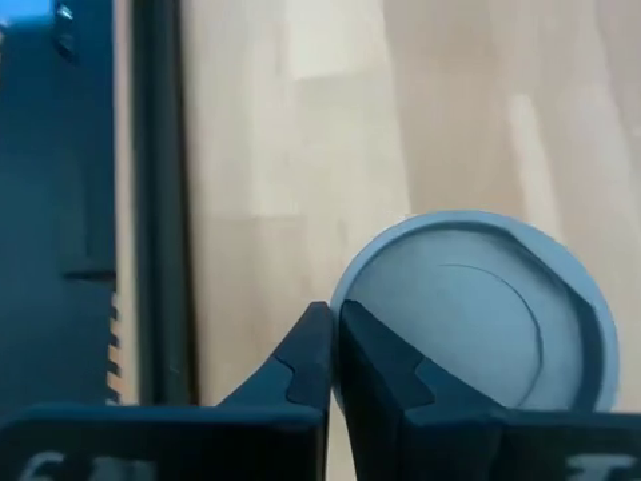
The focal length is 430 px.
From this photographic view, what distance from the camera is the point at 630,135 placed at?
0.17 m

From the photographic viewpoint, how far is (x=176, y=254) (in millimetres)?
169

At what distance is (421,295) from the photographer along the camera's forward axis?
11.3 centimetres

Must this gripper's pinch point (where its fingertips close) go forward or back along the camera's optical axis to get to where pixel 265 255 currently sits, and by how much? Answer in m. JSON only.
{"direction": "forward", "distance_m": 0.065}

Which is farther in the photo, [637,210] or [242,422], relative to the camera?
[637,210]

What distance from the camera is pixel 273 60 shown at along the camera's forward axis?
0.18 m

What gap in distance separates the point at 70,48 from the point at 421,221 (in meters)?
0.19

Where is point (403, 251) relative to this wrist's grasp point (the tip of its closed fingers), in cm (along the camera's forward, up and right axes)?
(0.5, 1.7, 1.9)

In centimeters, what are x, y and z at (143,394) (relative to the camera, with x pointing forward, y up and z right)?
(15.5, -5.7, -6.6)

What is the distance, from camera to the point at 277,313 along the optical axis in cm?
17.2

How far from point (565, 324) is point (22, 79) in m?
0.24

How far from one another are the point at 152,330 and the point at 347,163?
0.335ft

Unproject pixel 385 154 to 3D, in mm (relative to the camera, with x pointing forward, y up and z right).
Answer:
(178, 35, 26)

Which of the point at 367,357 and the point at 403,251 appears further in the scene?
the point at 403,251

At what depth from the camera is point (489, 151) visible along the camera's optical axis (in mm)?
177

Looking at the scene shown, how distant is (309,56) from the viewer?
184 millimetres

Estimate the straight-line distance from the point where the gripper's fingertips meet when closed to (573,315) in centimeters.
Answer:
6.0

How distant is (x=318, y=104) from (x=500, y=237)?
10.0cm

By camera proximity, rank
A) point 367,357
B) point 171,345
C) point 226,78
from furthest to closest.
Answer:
1. point 226,78
2. point 171,345
3. point 367,357

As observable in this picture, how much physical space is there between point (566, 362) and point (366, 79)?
128 mm

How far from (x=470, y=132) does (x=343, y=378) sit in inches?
4.97

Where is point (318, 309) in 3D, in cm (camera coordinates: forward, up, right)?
(10.0, -1.6, -0.1)

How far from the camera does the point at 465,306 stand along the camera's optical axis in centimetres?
11.1

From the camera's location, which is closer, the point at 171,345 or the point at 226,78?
the point at 171,345

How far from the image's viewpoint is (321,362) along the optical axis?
0.235 ft

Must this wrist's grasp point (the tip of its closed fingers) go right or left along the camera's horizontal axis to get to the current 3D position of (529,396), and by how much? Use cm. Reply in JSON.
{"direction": "right", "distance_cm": 4.9}

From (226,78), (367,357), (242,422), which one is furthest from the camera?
(226,78)
